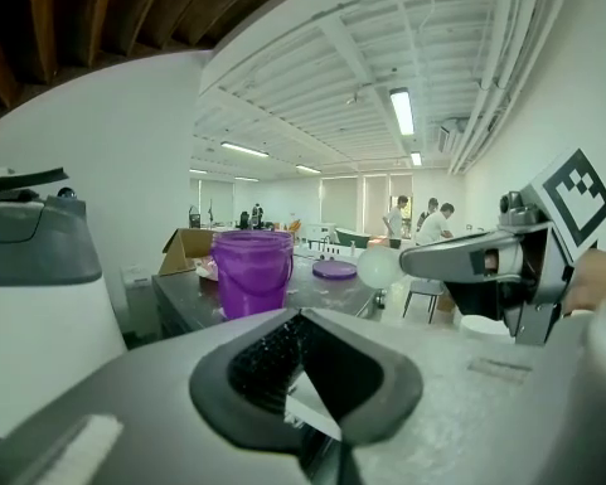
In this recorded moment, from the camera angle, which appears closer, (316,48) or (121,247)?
(121,247)

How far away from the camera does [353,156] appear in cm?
408.4

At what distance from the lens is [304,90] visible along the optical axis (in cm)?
189.9

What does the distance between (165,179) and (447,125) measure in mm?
3656

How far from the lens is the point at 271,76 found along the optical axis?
1633 mm

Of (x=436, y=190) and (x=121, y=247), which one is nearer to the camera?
(x=121, y=247)

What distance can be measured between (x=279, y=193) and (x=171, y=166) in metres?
3.449

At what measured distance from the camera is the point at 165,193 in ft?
3.871

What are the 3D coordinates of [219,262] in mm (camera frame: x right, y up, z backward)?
(-146, -38, -323)

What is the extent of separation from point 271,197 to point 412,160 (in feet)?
11.259

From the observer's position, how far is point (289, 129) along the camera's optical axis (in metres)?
2.946

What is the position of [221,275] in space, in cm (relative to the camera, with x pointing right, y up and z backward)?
(-14.8, -6.2, -33.3)

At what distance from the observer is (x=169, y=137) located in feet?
3.607

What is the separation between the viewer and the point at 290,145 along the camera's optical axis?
3676mm

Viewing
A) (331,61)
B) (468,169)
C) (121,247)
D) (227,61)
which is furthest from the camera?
(468,169)

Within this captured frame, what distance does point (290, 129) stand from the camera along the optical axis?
2.957 metres

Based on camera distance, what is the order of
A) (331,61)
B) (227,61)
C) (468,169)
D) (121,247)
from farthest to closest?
(468,169), (331,61), (227,61), (121,247)

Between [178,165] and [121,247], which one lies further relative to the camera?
[178,165]

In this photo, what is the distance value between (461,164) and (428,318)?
3.259 meters

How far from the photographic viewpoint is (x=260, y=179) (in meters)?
4.530

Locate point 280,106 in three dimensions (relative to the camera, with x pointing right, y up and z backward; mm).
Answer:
(-319, 1942, -2295)

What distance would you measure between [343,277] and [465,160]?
4.591 metres

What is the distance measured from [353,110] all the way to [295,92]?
89.3cm
